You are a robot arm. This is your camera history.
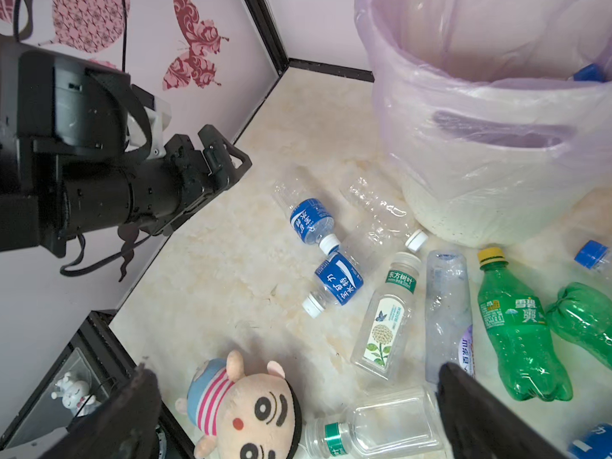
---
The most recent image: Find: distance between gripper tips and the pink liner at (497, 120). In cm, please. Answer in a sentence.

Distance from the claw tips to the pink liner at (497, 120) is estimated at 19.6 cm.

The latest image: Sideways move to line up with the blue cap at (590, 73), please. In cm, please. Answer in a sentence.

The left/right displacement of the blue cap at (590, 73) relative to the tool tip is 33.1 cm right.

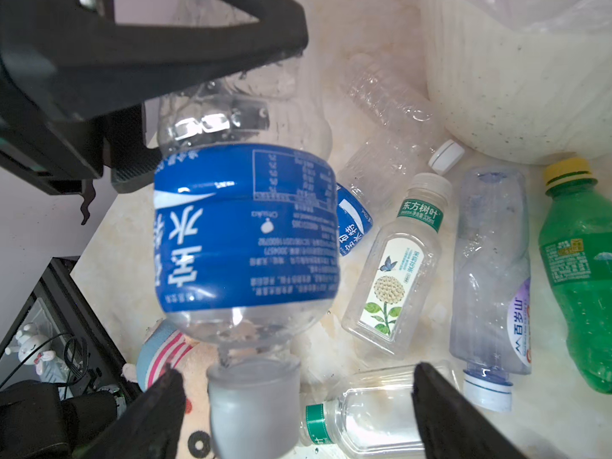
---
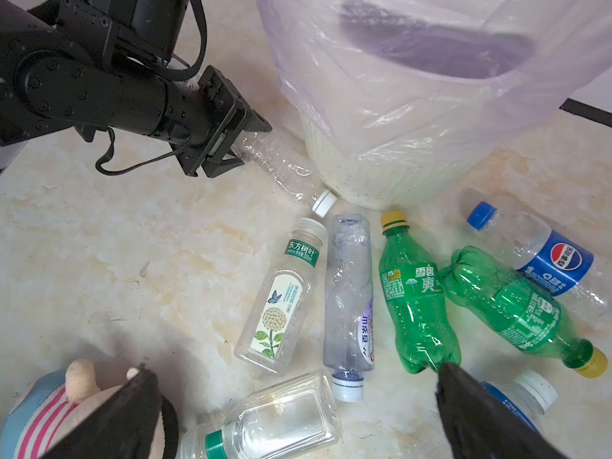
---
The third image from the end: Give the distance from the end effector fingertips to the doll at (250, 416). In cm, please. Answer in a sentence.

From the fingertips, the distance to the doll at (250, 416) comes to 31.1 cm.

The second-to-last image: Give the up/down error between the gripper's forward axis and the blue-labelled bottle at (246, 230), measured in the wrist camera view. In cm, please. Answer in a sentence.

To bring the jaws onto the blue-labelled bottle at (246, 230) vertically in the wrist view, the gripper should travel 4.9 cm up.

